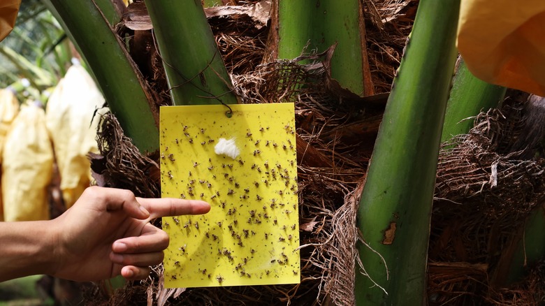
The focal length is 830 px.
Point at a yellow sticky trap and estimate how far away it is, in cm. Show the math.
Position in the image: (231, 195)
Opposite edges: (224, 106), (235, 285)
Size in pixels = √((235 - 224)² + (285 - 106)²) = 179 px
True size ≈ 20.4 cm
Depth = focal length × true size / size in pixels = 830 × 20.4 / 179 = 94.6 cm
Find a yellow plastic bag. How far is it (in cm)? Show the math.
Position in the image: (73, 129)
Opposite edges: (70, 206), (76, 65)
Size in pixels = √((76 - 70)² + (206 - 65)²) = 141 px
True size ≈ 32.6 cm
Depth = focal length × true size / size in pixels = 830 × 32.6 / 141 = 191.9 cm
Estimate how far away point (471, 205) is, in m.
0.98
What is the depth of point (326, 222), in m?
0.97
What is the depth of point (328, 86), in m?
0.98
